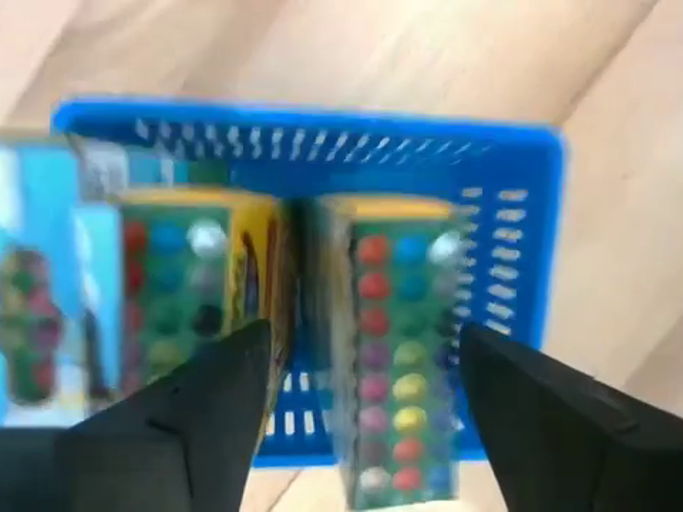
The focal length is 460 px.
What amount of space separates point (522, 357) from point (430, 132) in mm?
76

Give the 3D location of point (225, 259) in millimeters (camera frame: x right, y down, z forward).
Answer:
(-23, 1, 90)

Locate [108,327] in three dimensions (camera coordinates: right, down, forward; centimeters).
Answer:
(-4.3, 1.3, 8.3)

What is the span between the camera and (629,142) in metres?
0.21

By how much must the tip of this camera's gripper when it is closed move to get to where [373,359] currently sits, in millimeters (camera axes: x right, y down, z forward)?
(-1, 3, -9)

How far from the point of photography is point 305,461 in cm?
15.3

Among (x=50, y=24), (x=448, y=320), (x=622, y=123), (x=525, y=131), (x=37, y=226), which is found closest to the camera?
(x=37, y=226)

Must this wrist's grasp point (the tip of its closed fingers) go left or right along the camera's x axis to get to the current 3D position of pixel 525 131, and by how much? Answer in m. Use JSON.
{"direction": "right", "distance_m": 0.049}

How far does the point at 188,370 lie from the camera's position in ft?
0.25

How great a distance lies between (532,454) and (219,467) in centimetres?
5.0

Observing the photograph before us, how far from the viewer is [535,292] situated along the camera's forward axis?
0.16m

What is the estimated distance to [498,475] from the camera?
0.09 m

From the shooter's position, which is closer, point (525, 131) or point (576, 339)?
point (525, 131)

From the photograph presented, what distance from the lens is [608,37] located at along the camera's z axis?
0.20 m

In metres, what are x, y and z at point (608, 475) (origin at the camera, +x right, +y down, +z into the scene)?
(0.034, 0.028, 0.059)

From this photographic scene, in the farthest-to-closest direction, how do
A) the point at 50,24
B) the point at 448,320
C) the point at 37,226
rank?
1. the point at 50,24
2. the point at 448,320
3. the point at 37,226

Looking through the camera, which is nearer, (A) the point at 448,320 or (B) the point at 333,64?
(A) the point at 448,320

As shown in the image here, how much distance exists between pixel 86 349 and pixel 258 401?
0.111ft

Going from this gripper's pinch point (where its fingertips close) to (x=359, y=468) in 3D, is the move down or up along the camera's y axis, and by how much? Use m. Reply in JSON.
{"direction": "down", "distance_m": 0.029}

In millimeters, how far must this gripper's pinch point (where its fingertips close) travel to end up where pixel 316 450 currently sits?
67

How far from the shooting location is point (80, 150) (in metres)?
0.08

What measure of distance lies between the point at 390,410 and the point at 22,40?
18.4 cm

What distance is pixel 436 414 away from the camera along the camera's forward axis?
0.11 m

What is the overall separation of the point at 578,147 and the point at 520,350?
154 mm

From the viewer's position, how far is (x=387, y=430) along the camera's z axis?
104 mm

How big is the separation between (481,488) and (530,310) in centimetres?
12.1

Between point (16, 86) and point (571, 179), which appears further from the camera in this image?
point (571, 179)
